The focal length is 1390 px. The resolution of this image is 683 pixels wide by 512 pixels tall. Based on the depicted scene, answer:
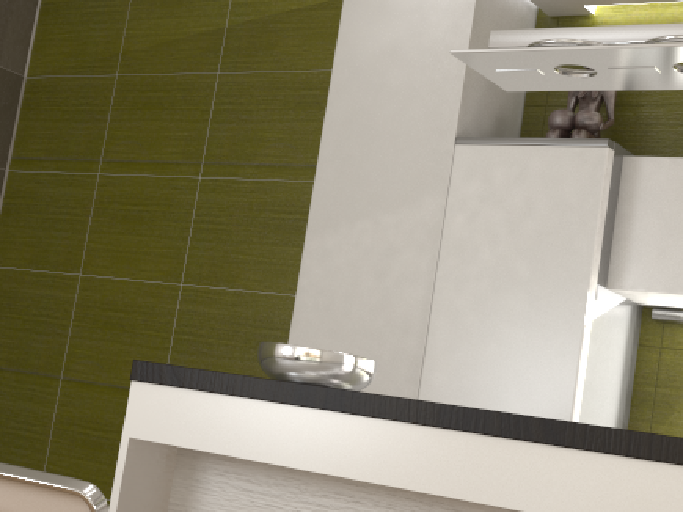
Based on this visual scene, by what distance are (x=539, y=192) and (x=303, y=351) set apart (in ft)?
4.42

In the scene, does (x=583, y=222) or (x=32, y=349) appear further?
(x=32, y=349)

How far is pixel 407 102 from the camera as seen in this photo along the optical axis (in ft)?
15.9

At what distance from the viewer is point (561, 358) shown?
4.39 meters

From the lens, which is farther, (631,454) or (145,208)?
(145,208)

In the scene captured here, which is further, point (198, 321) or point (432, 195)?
point (198, 321)

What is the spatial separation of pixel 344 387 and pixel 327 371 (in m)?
0.08

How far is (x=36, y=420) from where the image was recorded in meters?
5.46

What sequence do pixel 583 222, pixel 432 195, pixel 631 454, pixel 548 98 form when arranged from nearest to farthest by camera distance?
pixel 631 454
pixel 583 222
pixel 432 195
pixel 548 98

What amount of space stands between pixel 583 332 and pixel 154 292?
1713 mm

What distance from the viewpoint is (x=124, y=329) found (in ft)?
17.4

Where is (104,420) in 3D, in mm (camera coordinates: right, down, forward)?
(-907, 628, 5281)

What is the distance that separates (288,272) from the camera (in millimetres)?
4973

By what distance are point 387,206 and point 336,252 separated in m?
0.24

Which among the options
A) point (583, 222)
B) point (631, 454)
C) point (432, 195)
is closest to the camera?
point (631, 454)

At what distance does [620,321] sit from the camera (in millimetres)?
4620

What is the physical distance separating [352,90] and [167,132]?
84cm

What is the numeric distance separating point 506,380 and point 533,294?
0.94 ft

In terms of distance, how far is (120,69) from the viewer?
18.4 feet

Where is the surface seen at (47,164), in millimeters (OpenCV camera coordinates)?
(-1222, -383, 5710)

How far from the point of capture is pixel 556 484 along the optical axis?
2884 mm

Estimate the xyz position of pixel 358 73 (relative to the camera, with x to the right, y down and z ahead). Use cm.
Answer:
(6, -65, 498)

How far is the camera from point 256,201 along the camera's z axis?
16.8 ft
